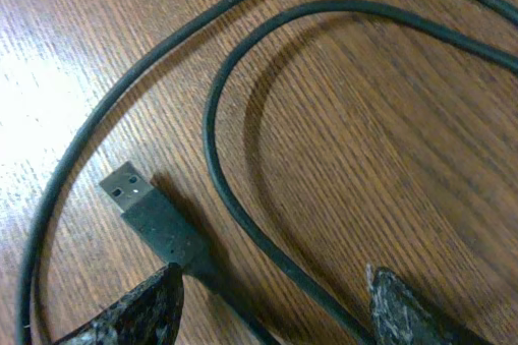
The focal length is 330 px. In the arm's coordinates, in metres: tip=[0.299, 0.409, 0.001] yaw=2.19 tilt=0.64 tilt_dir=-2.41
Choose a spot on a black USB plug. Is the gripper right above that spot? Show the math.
Black USB plug: pixel (166, 231)
Where the gripper would land: (281, 278)
Offset right in the picture ≈ -0.036 m
Offset up in the picture ≈ 0.013 m
Picture right, in the arm's axes = (cos(yaw), sin(yaw)) = (cos(2.19), sin(2.19)) = (-0.580, 0.814)
Picture up, in the arm's axes = (-sin(yaw), cos(yaw)) = (-0.814, -0.580)
Move = offset right · picture right + offset up · picture up = -0.036 · (-0.580, 0.814) + 0.013 · (-0.814, -0.580) = (0.010, -0.037) m
Goal = tip + move = (0.299, 0.409) + (0.010, -0.037) = (0.309, 0.372) m
Length of the move = √(0.010² + (-0.037)²) = 0.038 m
Lined up (within 0.02 m)? 0.038 ≥ 0.02, so no
